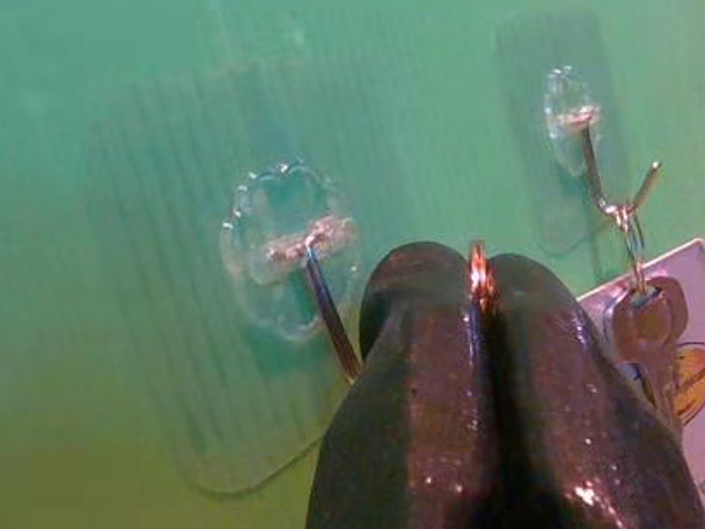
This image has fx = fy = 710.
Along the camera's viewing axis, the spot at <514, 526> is 6.2 cm out.
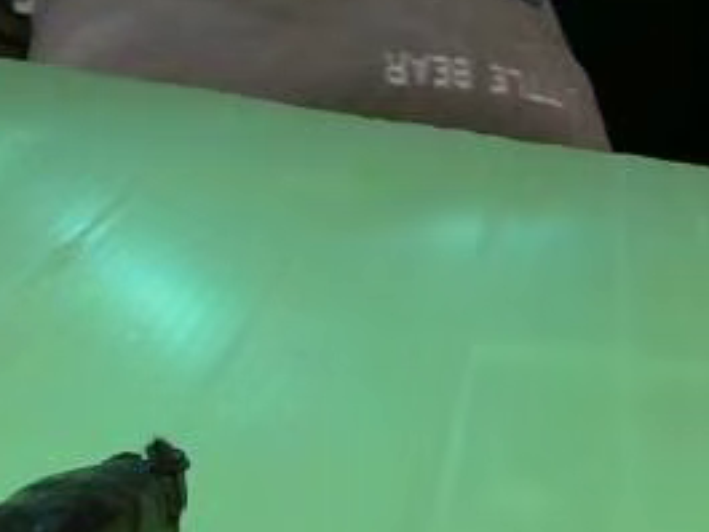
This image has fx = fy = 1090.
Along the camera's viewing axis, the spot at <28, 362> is 26.4 cm out.
